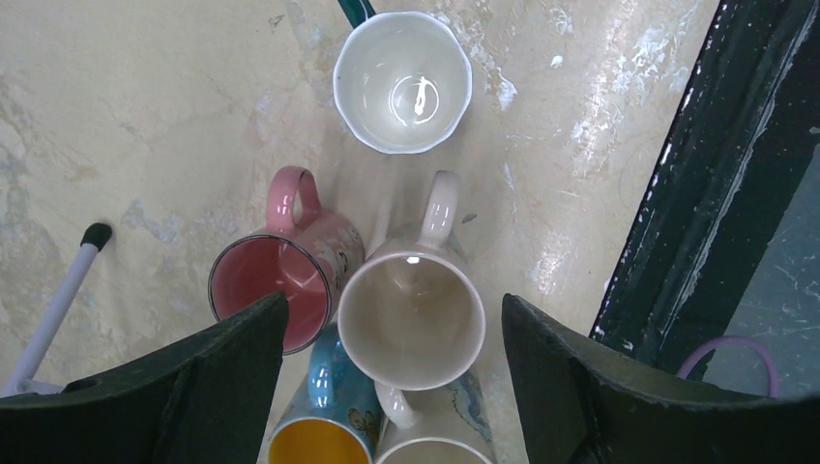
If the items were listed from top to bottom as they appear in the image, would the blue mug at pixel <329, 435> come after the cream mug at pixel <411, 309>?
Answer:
Yes
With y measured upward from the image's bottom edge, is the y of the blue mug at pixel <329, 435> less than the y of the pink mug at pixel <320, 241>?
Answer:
Yes
